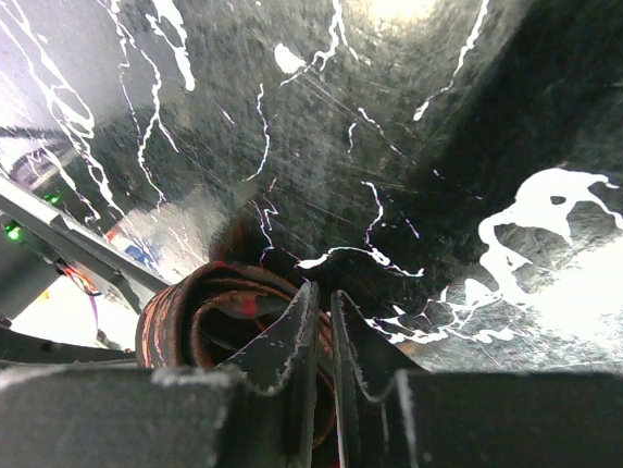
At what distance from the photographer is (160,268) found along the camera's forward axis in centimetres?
25.6

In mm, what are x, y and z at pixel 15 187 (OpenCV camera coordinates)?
(-215, -34, 316)

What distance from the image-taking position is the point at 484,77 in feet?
0.21

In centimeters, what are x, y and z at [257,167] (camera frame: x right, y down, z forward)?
(-1.5, -1.8, 11.8)

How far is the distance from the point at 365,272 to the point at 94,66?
100 mm

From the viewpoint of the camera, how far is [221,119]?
11.1 cm

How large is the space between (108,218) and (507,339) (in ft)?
0.69

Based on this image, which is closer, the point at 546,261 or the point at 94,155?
the point at 546,261

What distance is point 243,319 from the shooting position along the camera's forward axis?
0.530 feet

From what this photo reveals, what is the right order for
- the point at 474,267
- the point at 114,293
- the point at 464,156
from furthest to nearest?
the point at 114,293, the point at 474,267, the point at 464,156

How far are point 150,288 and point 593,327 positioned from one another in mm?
280

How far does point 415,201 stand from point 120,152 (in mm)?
119

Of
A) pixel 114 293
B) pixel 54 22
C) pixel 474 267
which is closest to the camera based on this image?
pixel 474 267

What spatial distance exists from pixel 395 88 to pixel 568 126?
0.03m

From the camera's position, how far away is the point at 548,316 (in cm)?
9.7

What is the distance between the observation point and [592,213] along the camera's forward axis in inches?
2.80

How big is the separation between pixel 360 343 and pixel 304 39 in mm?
63

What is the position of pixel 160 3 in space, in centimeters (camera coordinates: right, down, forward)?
(-3.2, -4.9, 9.2)

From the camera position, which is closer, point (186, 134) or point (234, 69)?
point (234, 69)

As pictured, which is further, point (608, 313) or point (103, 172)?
point (103, 172)

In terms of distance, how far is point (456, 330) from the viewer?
12.4 centimetres

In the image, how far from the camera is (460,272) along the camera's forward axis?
4.05 inches

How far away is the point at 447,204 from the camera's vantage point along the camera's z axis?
0.290 feet
